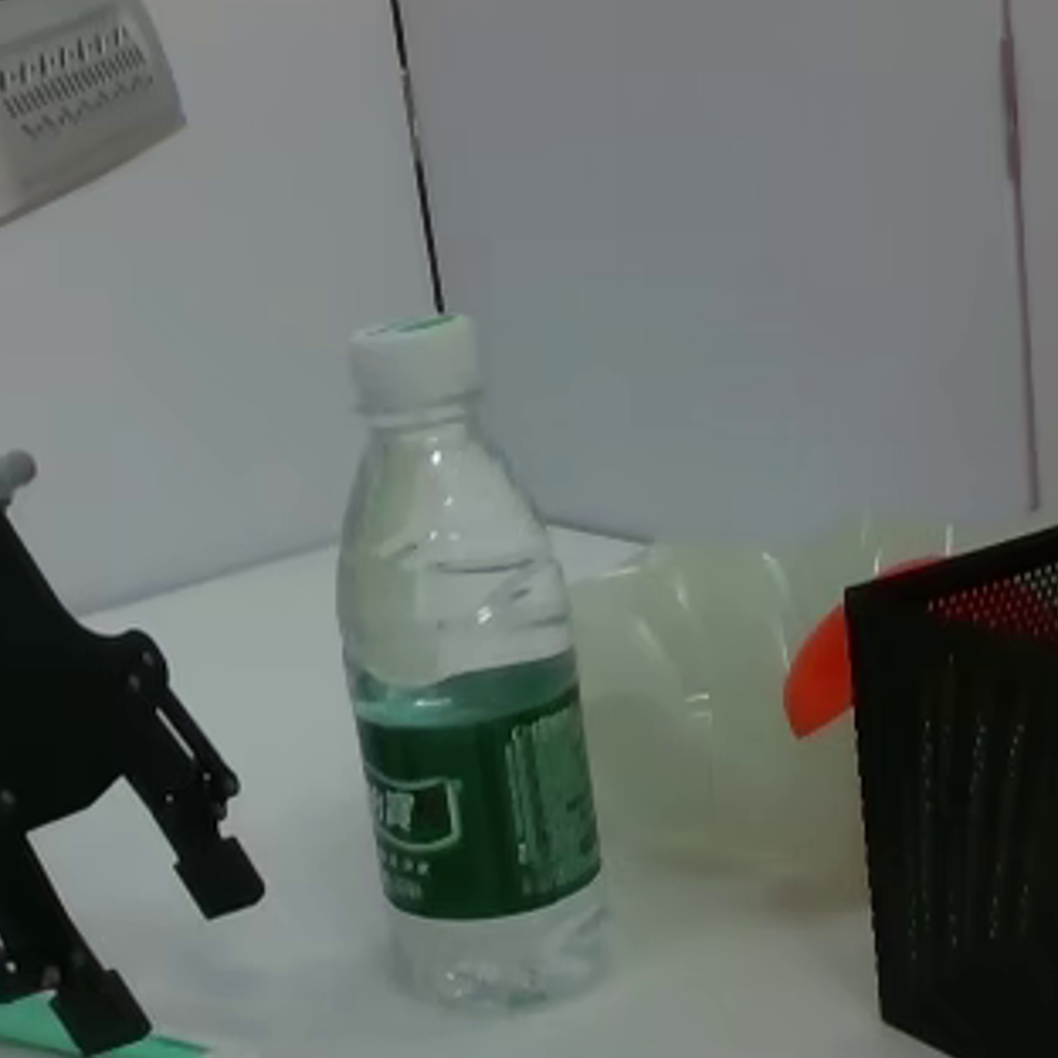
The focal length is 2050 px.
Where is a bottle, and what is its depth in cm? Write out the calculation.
Location: (452, 598)
Edge pixels: (416, 323), (507, 1005)
Apparent size = √((507 - 416)² + (1005 - 323)²) = 688 px
Actual size ≈ 18.1 cm
Distance = focal length · actual size / apparent size = 2050 · 18.1 / 688 = 53.9 cm
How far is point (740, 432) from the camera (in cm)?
89.4
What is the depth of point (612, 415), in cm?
97.6
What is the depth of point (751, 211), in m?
0.85
